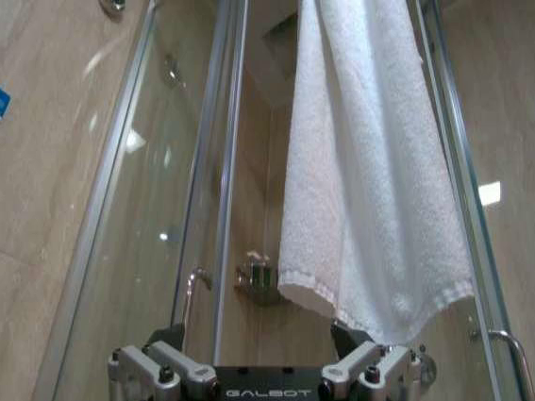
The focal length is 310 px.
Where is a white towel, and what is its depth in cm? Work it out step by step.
Position in the image: (375, 255)
Opposite edges: (287, 171), (446, 171)
Apparent size = 446 − 287 = 159 px
Actual size ≈ 20.2 cm
Distance from the camera = focal length × actual size / apparent size = 310 × 20.2 / 159 = 39.4 cm
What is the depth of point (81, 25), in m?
0.918
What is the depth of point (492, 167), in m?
1.063
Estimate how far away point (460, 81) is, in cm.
123.0
